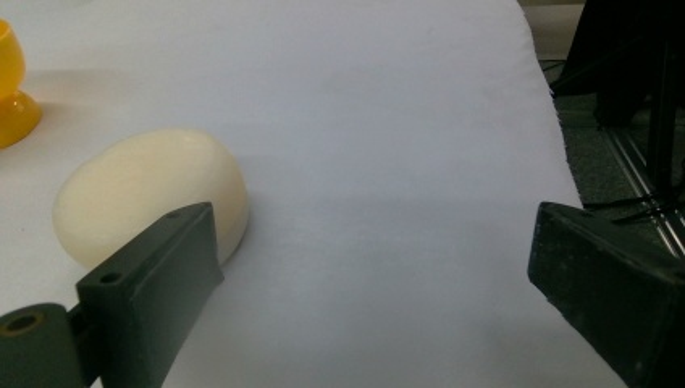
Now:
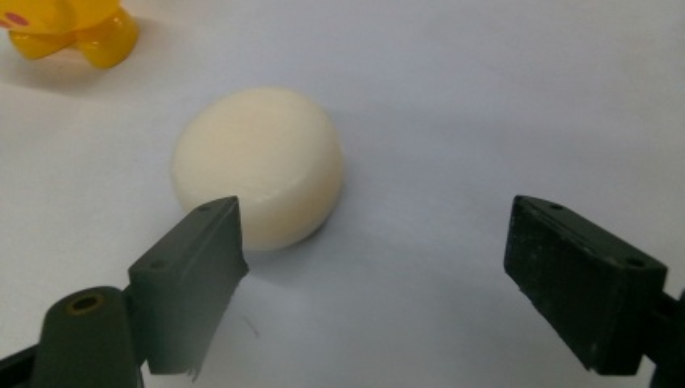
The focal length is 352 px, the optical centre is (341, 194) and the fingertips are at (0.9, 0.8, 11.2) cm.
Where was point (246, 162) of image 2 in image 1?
[143, 196]
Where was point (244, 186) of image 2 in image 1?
[141, 220]
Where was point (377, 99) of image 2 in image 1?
[282, 142]
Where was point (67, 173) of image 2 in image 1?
out of view
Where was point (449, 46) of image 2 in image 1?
[347, 94]
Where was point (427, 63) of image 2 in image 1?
[327, 109]
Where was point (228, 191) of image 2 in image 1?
[124, 227]
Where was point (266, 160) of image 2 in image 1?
[164, 192]
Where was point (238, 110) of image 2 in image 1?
[135, 152]
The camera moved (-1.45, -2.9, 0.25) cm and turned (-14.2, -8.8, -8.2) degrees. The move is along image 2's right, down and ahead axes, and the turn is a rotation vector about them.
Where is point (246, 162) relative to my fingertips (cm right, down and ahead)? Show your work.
Match in image 1: (143, 196)
Lens distortion: small
Corrected for the turn = (143, 196) rotated by (14.2, 8.8, 8.2) degrees = (211, 86)
Disparity in y = 86 - 162 = -76 px
Pixels from centre = 86 - 194 = -108 px
Depth = (focal length · move down - pixels from centre · move ahead) / disparity = (352 · (-2.9) - (-108) · 0.25) / (-76) = (-1020.8 - (-27)) / (-76) = -993.8 / (-76) = 13.1 cm
Right of the camera = (x - centre x) · depth / focal length = (246 - 341) · 13.1 / 352 = -3.5 cm
Down from the camera = (y - centre y) · depth / focal length = (162 - 194) · 13.1 / 352 = -1.2 cm
From the fingertips = (right, down, depth) - fingertips = (-3.5, -1.2, 13.1) - (0.9, 0.8, 11.2) = (-4.4, -2.0, 1.9) cm
Between the fingers? no
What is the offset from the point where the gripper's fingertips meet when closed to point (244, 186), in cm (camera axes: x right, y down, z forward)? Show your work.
Match in image 1: (141, 220)
Lens distortion: small
Corrected for the turn = (141, 220) rotated by (14.2, 8.8, 8.2) degrees = (208, 110)
Disparity in y = 110 - 186 = -76 px
Pixels from centre = 110 - 194 = -84 px
Depth = (focal length · move down - pixels from centre · move ahead) / disparity = (352 · (-2.9) - (-84) · 0.25) / (-76) = (-1020.8 - (-21)) / (-76) = -999.8 / (-76) = 13.2 cm
Right of the camera = (x - centre x) · depth / focal length = (244 - 341) · 13.2 / 352 = -3.6 cm
Down from the camera = (y - centre y) · depth / focal length = (186 - 194) · 13.2 / 352 = -0.3 cm
From the fingertips = (right, down, depth) - fingertips = (-3.6, -0.3, 13.2) - (0.9, 0.8, 11.2) = (-4.5, -1.1, 2.0) cm
Between the fingers? no
